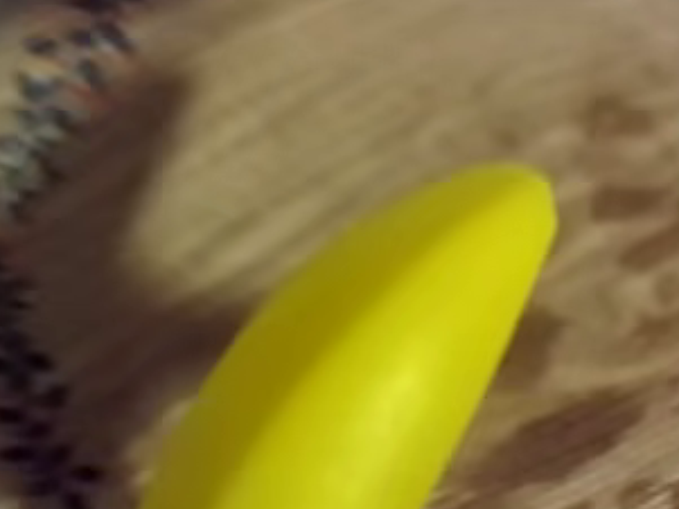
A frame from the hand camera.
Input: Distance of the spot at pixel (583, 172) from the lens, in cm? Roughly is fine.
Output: 27 cm
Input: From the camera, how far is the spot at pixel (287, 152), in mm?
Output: 248 mm
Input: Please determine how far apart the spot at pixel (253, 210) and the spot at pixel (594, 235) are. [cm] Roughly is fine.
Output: 11 cm
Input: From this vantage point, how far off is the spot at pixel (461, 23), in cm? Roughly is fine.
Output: 25 cm
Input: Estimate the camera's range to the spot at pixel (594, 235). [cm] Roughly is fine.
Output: 28 cm
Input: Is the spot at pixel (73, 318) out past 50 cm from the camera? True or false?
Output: false
